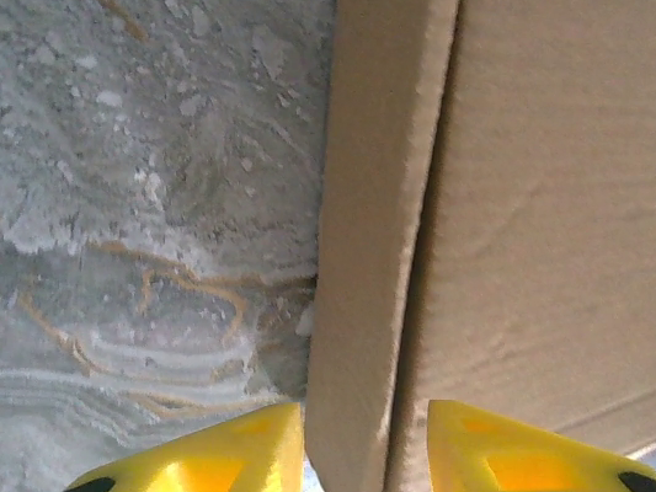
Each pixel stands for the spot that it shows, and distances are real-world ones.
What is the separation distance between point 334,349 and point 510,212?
5.9 cm

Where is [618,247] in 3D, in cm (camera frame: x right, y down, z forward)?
(8.8, 0.1, 14.1)

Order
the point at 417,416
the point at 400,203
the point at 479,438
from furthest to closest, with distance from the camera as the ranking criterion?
the point at 417,416 → the point at 400,203 → the point at 479,438

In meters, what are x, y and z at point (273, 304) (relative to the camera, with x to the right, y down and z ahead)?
(-0.015, 0.016, 0.137)

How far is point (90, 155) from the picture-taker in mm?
102

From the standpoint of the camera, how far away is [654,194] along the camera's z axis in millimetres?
140

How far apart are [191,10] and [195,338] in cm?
8.0

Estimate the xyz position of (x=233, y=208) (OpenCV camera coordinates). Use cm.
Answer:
(-2.3, -0.9, 12.0)

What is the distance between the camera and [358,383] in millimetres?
123

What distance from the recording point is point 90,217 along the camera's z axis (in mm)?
107

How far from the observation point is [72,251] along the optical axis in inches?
4.29

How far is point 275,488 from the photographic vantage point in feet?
0.221

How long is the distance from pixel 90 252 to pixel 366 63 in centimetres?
7.4

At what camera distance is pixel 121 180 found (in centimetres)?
10.7

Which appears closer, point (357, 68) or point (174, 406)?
point (357, 68)

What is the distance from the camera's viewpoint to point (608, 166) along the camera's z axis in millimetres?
125

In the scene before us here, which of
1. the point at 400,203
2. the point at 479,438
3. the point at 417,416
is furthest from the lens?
the point at 417,416

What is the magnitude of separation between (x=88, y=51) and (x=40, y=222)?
0.037m

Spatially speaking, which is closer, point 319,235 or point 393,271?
point 393,271

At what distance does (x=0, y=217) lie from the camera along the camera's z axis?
101 millimetres

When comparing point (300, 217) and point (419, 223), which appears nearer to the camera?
point (419, 223)

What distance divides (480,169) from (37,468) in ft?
0.438

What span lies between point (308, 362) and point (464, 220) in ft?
0.235
